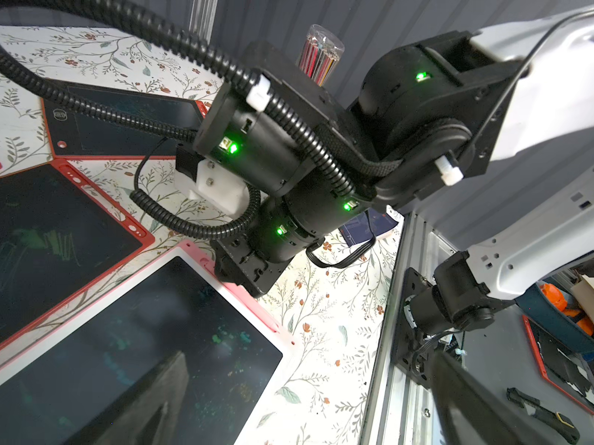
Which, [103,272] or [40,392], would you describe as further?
[103,272]

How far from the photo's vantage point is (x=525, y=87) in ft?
0.387

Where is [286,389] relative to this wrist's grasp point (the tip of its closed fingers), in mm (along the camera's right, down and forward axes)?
(-14, 121, 179)

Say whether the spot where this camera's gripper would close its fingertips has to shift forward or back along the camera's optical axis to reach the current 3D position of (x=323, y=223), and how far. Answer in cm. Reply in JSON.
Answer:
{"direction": "forward", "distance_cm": 8.8}

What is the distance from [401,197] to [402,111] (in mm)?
44

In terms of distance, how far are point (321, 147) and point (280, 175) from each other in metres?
0.030

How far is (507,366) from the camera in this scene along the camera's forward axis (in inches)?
18.51

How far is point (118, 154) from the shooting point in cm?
33.9

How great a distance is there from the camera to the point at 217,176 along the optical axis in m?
0.231

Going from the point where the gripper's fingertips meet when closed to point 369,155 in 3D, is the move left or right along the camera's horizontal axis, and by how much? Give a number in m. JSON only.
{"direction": "right", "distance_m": 0.038}

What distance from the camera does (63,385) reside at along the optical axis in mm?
201

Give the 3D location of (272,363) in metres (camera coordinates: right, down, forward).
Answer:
(-0.027, 0.146, 0.279)

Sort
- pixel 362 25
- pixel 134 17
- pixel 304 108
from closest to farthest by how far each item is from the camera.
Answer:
pixel 134 17
pixel 304 108
pixel 362 25

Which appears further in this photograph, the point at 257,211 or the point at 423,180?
the point at 257,211

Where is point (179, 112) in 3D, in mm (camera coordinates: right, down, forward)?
(-204, -179, 441)

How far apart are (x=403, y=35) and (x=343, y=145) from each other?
0.506 meters

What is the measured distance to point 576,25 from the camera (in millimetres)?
128

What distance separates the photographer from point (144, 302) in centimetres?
25.7

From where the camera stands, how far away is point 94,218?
0.921ft

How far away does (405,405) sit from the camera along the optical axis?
1.078 ft

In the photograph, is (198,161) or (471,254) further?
(471,254)

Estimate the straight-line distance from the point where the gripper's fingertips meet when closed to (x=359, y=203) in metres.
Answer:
0.096

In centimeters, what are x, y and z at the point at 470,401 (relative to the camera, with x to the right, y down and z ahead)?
(5.0, 4.8, 7.0)

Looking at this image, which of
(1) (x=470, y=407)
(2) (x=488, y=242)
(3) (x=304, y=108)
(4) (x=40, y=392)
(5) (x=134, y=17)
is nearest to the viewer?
(1) (x=470, y=407)

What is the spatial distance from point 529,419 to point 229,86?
63.8 cm

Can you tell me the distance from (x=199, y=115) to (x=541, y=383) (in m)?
0.835

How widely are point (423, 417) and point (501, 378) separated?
0.234 metres
